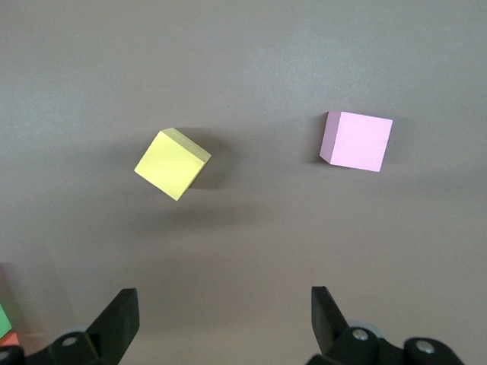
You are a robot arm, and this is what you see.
Does the pink block at (x=355, y=138) fit in 20 cm of space side to side?
A) Yes
B) No
A
What is the true 3D distance from the pink block at (x=355, y=138) to the yellow block at (x=173, y=161)?
A) 21.0 cm
B) 9.8 cm
C) 2.1 cm
D) 4.6 cm
A
Work out how far the pink block at (x=355, y=138) is from the camera's viewpoint.
A) 9.0 cm
B) 62.8 cm
C) 17.3 cm
D) 32.9 cm
D
Where along the depth axis is the yellow block at (x=173, y=161), counting from the camera?
A) 34.5 cm
B) 4.1 cm
C) 8.3 cm
D) 17.0 cm
A
